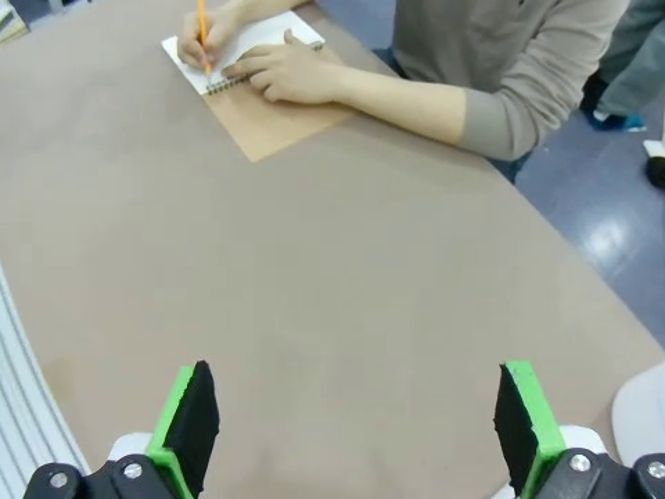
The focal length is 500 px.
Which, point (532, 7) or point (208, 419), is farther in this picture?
point (532, 7)

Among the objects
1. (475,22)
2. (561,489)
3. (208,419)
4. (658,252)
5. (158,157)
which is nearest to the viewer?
(561,489)

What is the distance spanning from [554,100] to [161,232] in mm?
510

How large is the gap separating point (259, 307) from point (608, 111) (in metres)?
1.976

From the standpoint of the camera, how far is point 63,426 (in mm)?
568

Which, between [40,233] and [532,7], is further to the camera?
[532,7]

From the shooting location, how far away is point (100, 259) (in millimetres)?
533

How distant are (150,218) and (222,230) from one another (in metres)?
0.089

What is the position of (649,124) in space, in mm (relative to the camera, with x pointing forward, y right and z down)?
(2025, 1506, -595)

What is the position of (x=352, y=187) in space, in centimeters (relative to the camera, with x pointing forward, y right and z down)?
(60.3, 2.4, -7.4)

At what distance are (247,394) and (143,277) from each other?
172mm

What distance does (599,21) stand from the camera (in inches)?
20.96

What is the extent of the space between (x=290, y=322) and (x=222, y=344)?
7.4cm

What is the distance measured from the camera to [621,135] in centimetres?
195.2

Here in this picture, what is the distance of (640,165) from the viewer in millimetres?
1885

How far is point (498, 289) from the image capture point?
1.814 ft

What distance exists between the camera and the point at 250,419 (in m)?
0.468

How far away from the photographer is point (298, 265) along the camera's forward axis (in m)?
0.550

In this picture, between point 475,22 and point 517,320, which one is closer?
point 517,320

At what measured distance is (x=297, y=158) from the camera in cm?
61.8

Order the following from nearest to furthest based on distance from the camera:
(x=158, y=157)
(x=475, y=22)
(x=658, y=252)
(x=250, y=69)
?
(x=158, y=157)
(x=250, y=69)
(x=475, y=22)
(x=658, y=252)

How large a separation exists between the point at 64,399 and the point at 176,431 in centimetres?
43.8

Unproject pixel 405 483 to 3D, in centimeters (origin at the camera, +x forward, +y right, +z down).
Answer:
(44.8, 6.7, 22.6)
